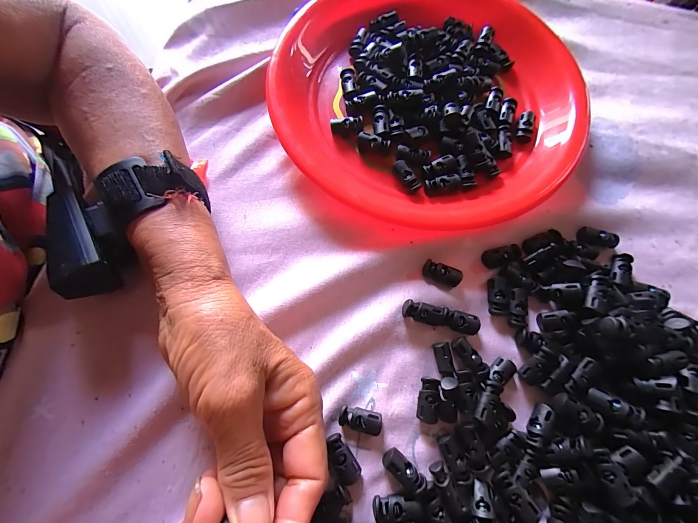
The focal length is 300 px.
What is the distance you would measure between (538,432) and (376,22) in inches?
14.15

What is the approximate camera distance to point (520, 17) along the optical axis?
26.8 cm

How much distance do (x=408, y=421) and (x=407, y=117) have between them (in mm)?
230

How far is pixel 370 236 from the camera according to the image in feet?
0.747

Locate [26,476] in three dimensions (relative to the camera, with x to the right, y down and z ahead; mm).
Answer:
(-193, 129, 180)

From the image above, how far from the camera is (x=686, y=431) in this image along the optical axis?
0.176 meters

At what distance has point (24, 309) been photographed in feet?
0.656

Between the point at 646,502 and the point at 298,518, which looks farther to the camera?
the point at 646,502

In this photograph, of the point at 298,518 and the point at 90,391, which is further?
the point at 90,391

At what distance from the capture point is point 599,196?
248 millimetres

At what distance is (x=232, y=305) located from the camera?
0.156m

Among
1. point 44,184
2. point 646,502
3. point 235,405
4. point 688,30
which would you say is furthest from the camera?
point 688,30

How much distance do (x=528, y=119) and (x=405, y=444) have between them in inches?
10.86

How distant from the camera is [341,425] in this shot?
196 millimetres

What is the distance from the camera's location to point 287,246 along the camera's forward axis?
0.756ft

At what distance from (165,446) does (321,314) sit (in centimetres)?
12.7

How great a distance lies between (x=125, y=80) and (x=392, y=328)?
0.796 feet

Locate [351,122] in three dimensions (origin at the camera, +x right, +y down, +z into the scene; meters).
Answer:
(0.002, -0.117, 0.254)

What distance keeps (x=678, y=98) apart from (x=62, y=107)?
505 mm

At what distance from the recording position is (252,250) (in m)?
0.228

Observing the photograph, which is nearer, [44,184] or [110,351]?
[110,351]

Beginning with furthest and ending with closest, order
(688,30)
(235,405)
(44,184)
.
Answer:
1. (688,30)
2. (44,184)
3. (235,405)

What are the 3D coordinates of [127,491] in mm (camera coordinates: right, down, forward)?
(-134, 139, 182)
